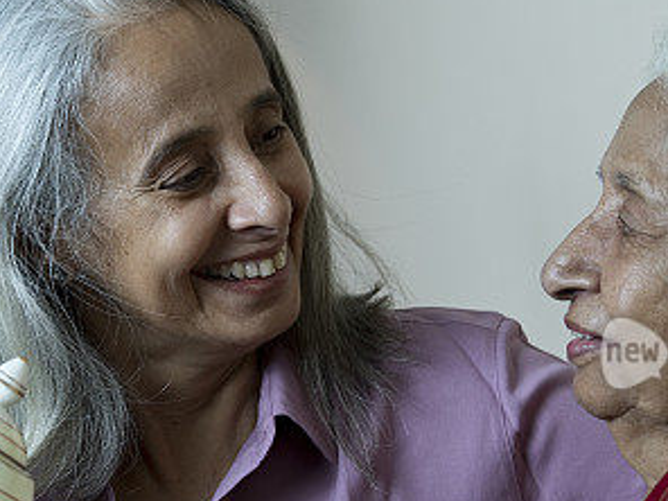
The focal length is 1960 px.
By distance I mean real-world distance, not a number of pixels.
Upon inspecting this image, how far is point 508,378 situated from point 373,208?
659 mm

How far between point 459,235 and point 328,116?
291 millimetres

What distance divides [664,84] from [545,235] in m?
0.59

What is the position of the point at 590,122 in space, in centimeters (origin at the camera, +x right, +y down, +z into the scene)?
(23, -11, 180)

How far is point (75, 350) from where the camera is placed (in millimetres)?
1357

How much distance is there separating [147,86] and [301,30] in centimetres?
94

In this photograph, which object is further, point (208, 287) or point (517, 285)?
point (517, 285)

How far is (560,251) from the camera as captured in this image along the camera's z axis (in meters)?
1.26

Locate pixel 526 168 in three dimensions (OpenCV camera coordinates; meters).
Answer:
(0.18, -0.08, 1.89)

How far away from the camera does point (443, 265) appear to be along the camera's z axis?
1.98 metres

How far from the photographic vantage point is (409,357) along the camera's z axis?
1.43 meters

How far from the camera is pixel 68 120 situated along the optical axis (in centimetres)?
132

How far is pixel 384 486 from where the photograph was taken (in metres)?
1.36

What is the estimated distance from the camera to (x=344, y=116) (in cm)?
214

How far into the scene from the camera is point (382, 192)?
6.74 ft

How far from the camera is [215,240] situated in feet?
4.29

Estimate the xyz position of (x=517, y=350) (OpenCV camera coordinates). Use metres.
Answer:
(0.13, 0.07, 1.44)

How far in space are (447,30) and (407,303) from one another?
16.3 inches

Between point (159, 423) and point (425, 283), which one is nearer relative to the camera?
point (159, 423)

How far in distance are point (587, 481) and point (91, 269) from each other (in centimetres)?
37

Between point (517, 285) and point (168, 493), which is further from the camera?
point (517, 285)
